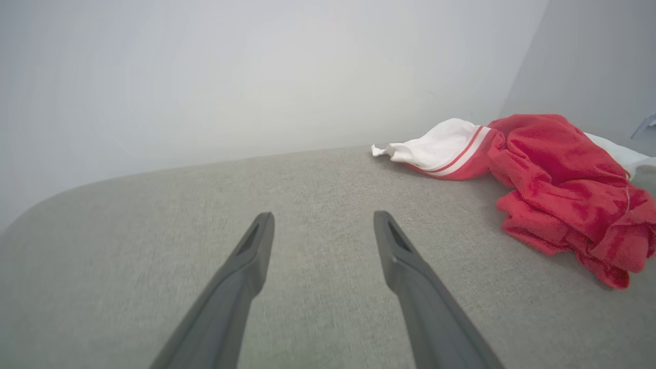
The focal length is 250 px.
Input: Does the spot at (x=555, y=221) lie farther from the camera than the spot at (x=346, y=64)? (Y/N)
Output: N
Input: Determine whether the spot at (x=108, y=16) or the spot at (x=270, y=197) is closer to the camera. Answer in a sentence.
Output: Of the spot at (x=108, y=16) and the spot at (x=270, y=197), nearest the camera position is the spot at (x=270, y=197).
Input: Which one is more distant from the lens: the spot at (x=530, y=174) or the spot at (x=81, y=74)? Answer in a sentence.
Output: Of the spot at (x=530, y=174) and the spot at (x=81, y=74), the more distant from the viewpoint is the spot at (x=81, y=74).
